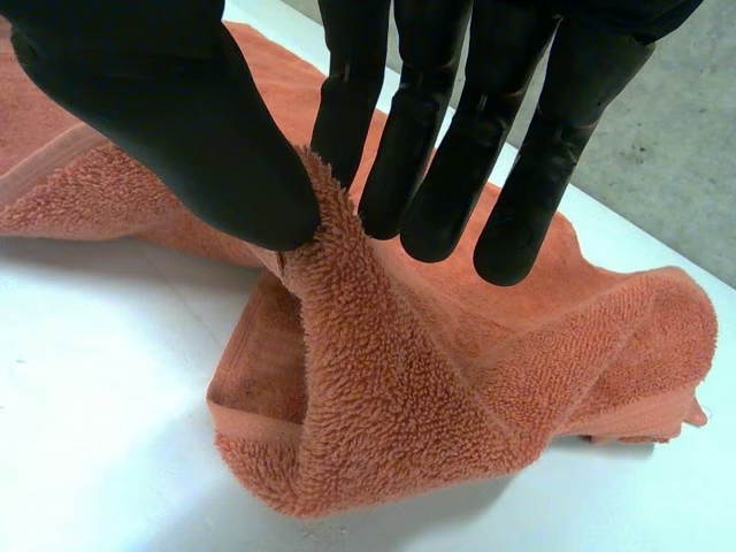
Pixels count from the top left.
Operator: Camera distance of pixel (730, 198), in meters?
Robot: Around 0.502 meters
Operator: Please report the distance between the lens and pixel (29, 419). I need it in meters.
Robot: Around 0.150 meters
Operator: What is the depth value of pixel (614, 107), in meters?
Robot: Around 0.547 meters
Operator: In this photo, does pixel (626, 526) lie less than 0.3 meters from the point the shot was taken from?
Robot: Yes
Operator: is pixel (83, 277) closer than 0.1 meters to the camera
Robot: No
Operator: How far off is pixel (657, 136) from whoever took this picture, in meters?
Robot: Around 0.529 meters
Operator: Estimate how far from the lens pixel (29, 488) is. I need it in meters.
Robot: Around 0.136 meters
